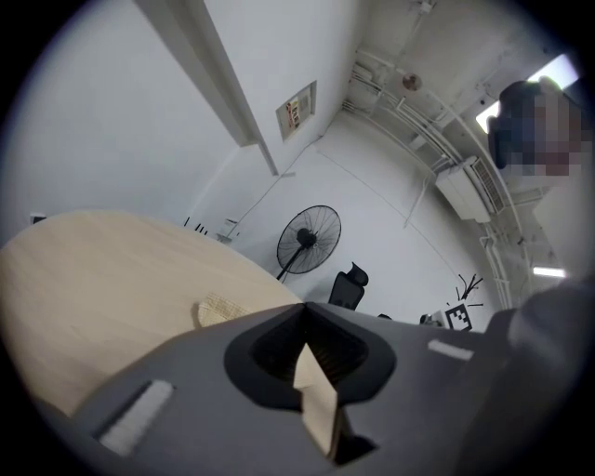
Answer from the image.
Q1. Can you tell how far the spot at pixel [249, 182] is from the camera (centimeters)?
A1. ~131.8 centimeters

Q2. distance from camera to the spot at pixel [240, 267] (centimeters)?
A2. ~59.4 centimeters

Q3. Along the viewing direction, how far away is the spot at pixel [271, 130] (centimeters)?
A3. ~97.0 centimeters

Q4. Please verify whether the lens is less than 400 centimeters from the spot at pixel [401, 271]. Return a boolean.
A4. True

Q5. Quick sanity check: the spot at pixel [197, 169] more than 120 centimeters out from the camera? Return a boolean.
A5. False

